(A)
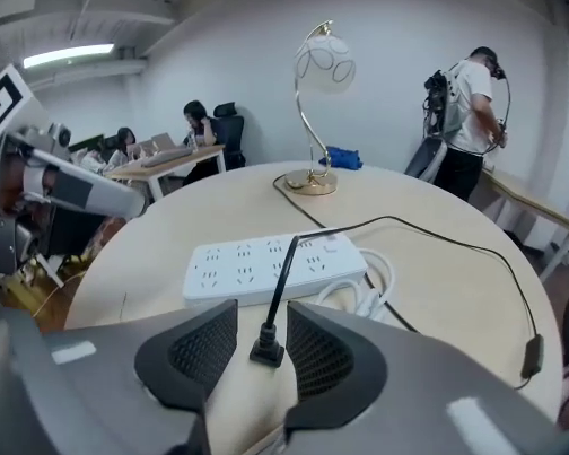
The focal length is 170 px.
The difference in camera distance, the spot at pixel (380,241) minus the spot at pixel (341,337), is 0.206 m.
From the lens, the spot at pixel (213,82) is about 1.579 m away.
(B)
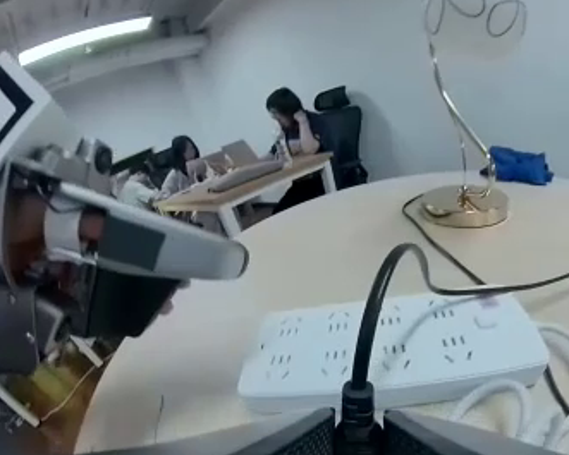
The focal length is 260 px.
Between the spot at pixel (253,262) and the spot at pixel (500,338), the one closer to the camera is the spot at pixel (500,338).
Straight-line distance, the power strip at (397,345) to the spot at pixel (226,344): 0.184 m.
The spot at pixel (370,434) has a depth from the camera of 0.080 m.
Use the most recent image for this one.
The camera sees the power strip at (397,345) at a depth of 0.149 m.
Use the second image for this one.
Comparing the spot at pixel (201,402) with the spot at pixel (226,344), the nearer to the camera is the spot at pixel (201,402).
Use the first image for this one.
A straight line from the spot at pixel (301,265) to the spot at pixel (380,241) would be 0.162 m long.
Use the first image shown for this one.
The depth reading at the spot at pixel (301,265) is 0.198 m.
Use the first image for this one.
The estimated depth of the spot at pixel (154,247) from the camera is 0.258 m.
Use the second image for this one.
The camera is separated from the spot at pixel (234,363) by 0.232 m.
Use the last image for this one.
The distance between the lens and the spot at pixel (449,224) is 0.333 m.
